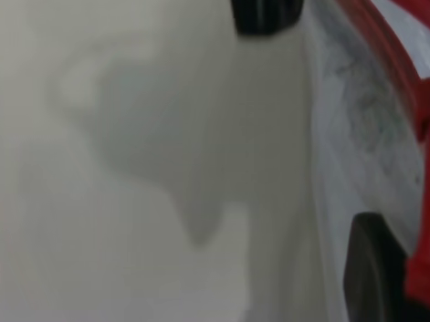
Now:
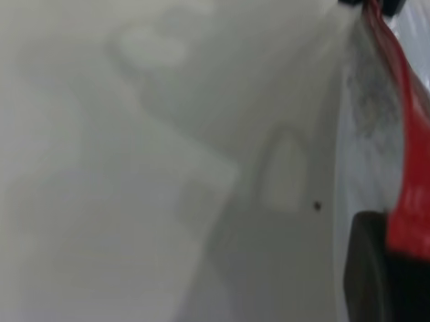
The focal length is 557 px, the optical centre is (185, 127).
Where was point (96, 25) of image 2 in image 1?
[28, 74]
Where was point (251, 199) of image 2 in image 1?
[245, 227]
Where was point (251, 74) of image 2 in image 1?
[212, 78]
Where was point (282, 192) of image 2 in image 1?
[277, 208]
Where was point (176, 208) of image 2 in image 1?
[166, 263]
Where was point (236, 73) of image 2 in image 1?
[196, 82]
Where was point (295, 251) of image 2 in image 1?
[306, 274]
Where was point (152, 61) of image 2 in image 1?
[101, 97]
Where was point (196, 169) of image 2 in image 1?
[178, 210]
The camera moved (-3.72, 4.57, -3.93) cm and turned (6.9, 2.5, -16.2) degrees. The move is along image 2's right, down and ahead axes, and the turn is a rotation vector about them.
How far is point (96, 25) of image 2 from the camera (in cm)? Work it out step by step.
Match in image 1: (28, 74)
Lens distortion: small
Without the rotation = (28, 74) rotated by (-6.9, -2.5, 16.2) degrees = (15, 95)
Disparity in x = 15 - 96 = -81 px
Pixels from centre = 15 - 185 = -170 px
Depth = (focal length × move right - pixels from centre × move ahead) / disparity = (557 × (-3.72) - (-170) × (-3.93)) / (-81) = (-2072.04 - 668.1) / (-81) = -2740.14 / (-81) = 33.8 cm
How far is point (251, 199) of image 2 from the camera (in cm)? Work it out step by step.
Match in image 1: (245, 227)
Lens distortion: small
Without the rotation = (245, 227) rotated by (-6.9, -2.5, 16.2) degrees = (182, 307)
Disparity in y = 307 - 199 = 108 px
Pixels from centre = 307 - 127 = 180 px
Depth = (focal length × move down - pixels from centre × move ahead) / disparity = (557 × 4.57 - 180 × (-3.93)) / 108 = (2545.49 - (-707.4)) / 108 = 3252.89 / 108 = 30.1 cm
